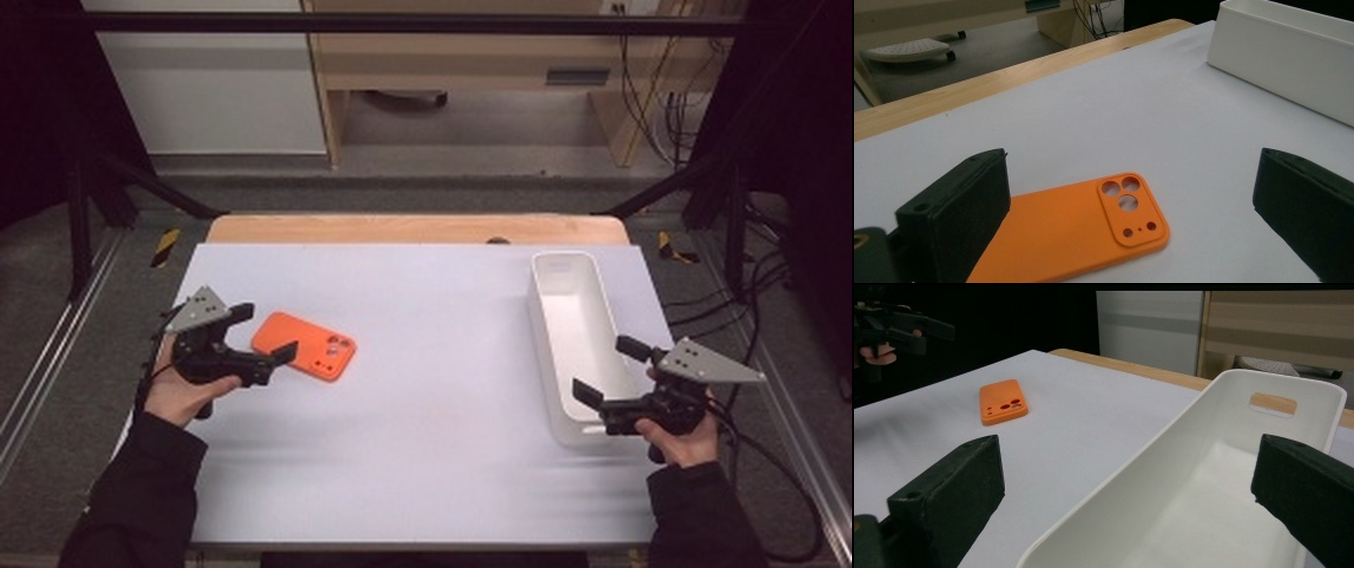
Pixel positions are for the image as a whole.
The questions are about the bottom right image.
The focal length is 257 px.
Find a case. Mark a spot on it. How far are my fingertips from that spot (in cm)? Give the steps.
Where the fingertips would meet: pixel (1123, 441), depth ≈ 11.2 cm
Case: pixel (1003, 402), depth ≈ 44.4 cm
Ahead = object depth - fingertip depth = 44.4 - 11.2 = 33.2 cm
Right of the fingertips ≈ -18.3 cm
Down from the fingertips ≈ -4.8 cm
Straight-line distance = √(ahead² + right² + down²) = √(33.2² + (-18.3)² + (-4.8)²) = 38.2 cm
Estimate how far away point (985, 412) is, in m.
0.417
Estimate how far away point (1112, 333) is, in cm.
177.5
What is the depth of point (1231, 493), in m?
0.250
